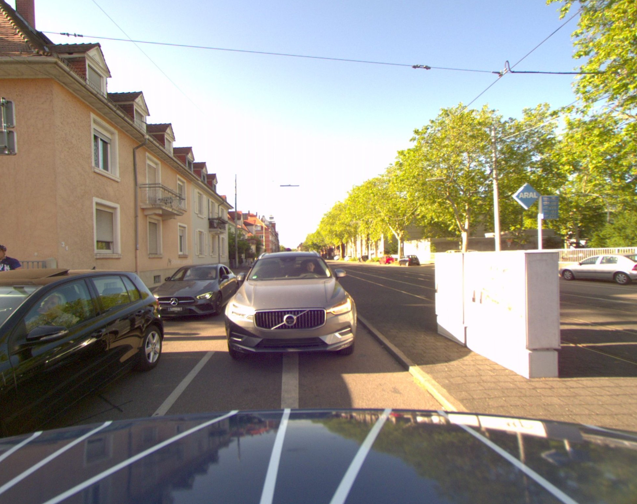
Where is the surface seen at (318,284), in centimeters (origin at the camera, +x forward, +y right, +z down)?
(612, -4, 67)

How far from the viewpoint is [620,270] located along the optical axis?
15.4m

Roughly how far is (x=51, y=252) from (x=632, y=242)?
33.0 m

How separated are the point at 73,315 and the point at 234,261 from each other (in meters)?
36.0

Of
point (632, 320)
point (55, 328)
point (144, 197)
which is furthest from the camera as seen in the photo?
point (144, 197)

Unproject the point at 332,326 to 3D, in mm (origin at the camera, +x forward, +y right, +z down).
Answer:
(3993, 167, 997)

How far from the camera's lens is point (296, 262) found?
587cm

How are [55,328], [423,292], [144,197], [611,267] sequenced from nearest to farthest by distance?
[55,328]
[423,292]
[144,197]
[611,267]

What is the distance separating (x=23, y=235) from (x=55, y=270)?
4.77 ft

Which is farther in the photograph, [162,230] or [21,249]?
[162,230]

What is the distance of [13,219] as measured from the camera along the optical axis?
8.27m

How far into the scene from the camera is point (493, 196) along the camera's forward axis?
29.6 m

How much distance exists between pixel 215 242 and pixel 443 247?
3309 cm

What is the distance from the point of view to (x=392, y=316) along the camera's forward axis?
7644mm

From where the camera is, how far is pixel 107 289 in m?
3.45

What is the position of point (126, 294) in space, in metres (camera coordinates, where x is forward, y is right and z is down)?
(3.83, -2.66, 0.58)

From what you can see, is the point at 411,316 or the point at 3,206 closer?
the point at 411,316

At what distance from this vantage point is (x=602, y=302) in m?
9.41

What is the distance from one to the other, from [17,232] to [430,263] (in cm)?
4266

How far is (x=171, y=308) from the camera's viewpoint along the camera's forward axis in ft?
22.9

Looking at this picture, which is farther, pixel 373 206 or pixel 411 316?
pixel 373 206

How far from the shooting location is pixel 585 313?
7.86 meters

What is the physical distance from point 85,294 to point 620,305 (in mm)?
12247
